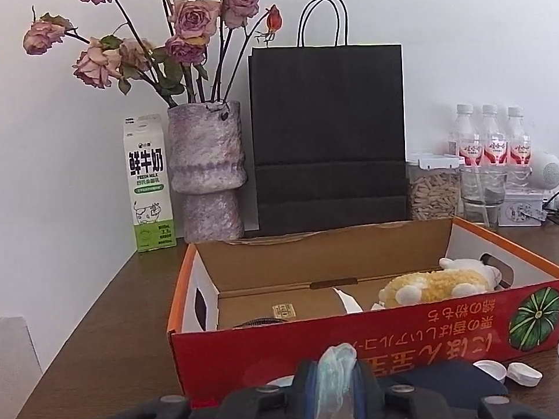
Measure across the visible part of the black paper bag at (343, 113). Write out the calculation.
Real size ≈ 25.0 cm
Opposite edges: (252, 118), (403, 110)
Apparent size = √((403 − 252)² + (118 − 110)²) = 151 px
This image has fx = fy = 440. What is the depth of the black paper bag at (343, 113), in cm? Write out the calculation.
Depth = focal length × real size / apparent size = 440 × 25.0 / 151 = 72.8 cm
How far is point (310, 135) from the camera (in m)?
0.694
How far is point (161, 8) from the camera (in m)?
0.667
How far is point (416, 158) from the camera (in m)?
0.746
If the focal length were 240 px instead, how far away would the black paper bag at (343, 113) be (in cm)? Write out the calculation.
Depth = focal length × real size / apparent size = 240 × 25.0 / 151 = 39.7 cm
